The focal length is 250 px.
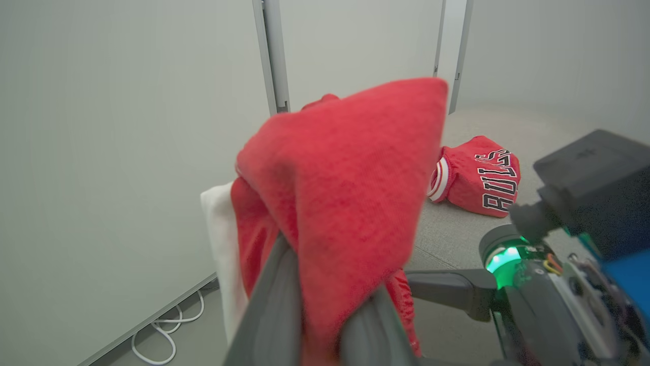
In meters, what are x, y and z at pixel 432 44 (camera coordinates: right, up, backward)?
(0.566, 0.679, -1.275)

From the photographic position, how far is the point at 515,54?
1077 mm

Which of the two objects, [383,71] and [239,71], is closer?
[239,71]

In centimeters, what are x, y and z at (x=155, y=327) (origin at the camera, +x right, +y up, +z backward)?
(-46.0, -41.4, -65.1)

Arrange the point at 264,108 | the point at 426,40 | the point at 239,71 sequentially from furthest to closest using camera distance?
the point at 426,40, the point at 264,108, the point at 239,71

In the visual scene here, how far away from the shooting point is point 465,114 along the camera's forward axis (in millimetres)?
972

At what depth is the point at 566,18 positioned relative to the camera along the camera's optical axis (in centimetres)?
89.9

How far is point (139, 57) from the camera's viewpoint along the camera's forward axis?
0.45m

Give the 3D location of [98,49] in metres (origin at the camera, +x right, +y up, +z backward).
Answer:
(-0.389, 0.217, -0.407)

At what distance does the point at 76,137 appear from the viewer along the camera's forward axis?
418 millimetres

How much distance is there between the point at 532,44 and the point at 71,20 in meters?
1.48

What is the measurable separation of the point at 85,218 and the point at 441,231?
0.66 m

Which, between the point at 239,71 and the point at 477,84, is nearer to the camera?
the point at 239,71

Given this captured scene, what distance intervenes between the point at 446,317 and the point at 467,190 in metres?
0.21

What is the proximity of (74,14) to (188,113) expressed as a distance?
9.26 inches

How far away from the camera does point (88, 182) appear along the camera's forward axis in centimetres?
44.8

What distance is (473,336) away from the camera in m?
0.35

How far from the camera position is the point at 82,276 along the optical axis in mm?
477

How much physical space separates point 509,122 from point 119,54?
1092 mm

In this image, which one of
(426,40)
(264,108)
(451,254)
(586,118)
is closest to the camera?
(451,254)

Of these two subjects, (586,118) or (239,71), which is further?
(586,118)

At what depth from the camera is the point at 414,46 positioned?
1148 mm

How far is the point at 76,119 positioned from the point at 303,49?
550 millimetres
